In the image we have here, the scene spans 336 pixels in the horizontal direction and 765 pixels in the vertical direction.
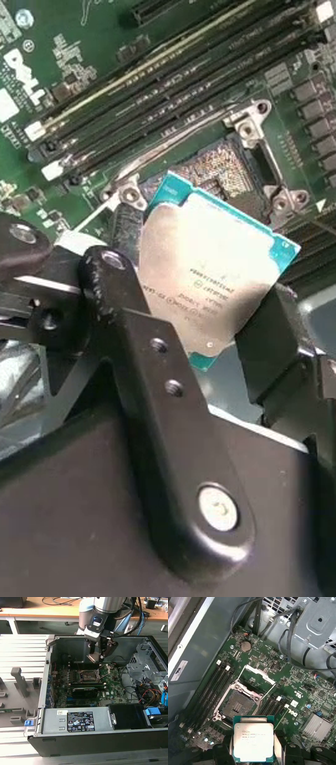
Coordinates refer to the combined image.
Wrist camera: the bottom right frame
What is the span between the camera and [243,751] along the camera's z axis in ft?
0.47

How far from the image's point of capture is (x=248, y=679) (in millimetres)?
285

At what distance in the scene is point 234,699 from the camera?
11.16 inches

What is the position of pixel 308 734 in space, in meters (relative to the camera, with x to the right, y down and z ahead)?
(0.118, 0.112, 0.291)

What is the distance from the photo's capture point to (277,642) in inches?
11.63

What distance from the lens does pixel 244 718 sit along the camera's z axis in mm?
149

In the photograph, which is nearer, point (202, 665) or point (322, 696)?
point (202, 665)

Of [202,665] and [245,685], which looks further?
[245,685]

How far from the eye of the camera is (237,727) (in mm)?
141

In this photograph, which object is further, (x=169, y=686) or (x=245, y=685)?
(x=245, y=685)

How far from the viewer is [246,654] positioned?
0.927ft

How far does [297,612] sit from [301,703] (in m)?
0.17

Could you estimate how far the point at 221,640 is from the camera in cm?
26.0

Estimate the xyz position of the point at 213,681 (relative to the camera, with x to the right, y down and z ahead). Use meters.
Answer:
(-0.080, 0.002, 0.283)

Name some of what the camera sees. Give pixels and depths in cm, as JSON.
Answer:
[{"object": "cpu", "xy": [254, 739], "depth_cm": 14.3}, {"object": "open socket", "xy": [239, 703], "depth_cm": 28.5}, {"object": "green motherboard", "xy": [288, 684], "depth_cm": 28.7}, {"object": "finned heatsink", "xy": [315, 726], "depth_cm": 28.2}]

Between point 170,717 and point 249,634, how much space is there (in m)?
0.21

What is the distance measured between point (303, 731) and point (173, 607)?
387mm

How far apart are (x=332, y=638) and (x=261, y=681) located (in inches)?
6.05
